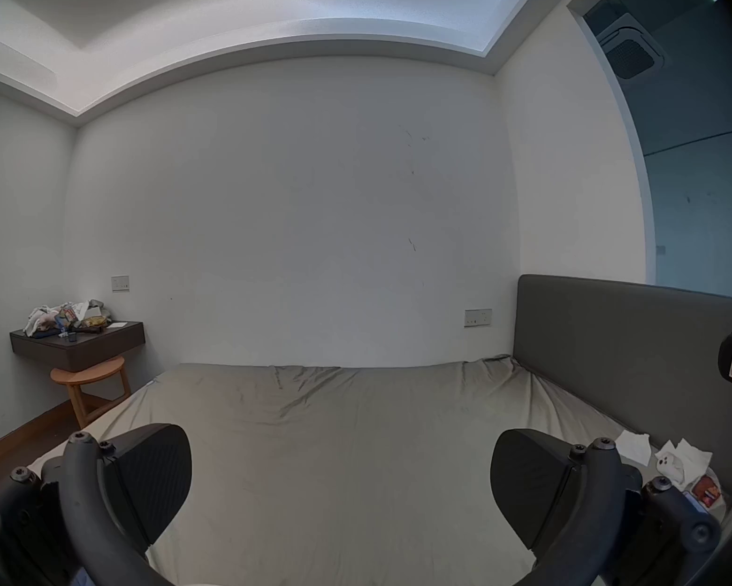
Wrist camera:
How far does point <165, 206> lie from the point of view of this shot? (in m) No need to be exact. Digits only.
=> 1.20
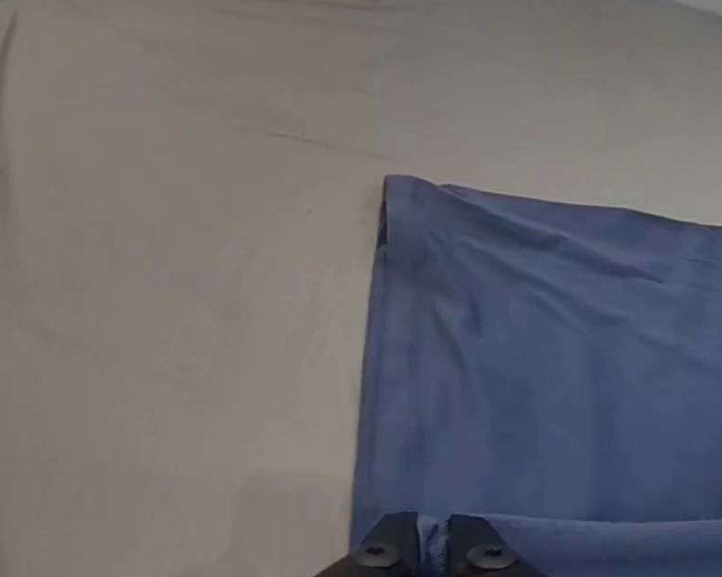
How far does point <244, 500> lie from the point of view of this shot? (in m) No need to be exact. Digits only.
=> 0.21
